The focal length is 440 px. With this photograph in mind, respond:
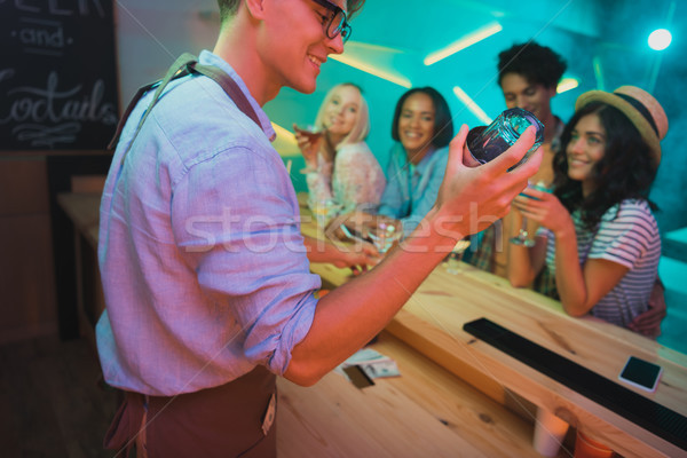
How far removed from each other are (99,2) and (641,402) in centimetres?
337

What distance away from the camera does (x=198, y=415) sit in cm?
92

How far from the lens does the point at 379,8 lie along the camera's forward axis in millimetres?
2293

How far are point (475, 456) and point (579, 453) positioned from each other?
0.81 ft

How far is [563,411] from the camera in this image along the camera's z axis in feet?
3.30

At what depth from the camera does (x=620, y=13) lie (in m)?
1.48

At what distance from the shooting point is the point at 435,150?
2121mm

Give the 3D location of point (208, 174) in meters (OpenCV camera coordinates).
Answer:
(-0.19, -0.08, 0.61)

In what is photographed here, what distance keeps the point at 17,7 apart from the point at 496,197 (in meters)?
3.09

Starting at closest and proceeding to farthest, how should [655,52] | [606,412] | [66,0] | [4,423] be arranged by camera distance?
[606,412] < [655,52] < [4,423] < [66,0]

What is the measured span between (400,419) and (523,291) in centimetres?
72

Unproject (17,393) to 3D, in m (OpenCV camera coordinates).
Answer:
(-1.78, 0.90, 2.40)

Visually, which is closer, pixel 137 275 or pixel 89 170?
pixel 137 275

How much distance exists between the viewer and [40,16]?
2633 millimetres

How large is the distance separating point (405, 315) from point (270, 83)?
810mm

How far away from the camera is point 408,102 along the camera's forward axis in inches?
86.9

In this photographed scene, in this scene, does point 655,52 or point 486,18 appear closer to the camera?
point 655,52

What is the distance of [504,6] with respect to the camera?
5.93 ft

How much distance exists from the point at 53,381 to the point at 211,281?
2538mm

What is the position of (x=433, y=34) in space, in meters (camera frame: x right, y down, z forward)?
(0.42, -0.91, 2.07)

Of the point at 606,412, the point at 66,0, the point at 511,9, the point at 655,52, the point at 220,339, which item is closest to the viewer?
the point at 220,339

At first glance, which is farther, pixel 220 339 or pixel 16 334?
pixel 16 334

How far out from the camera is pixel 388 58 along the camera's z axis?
7.50ft
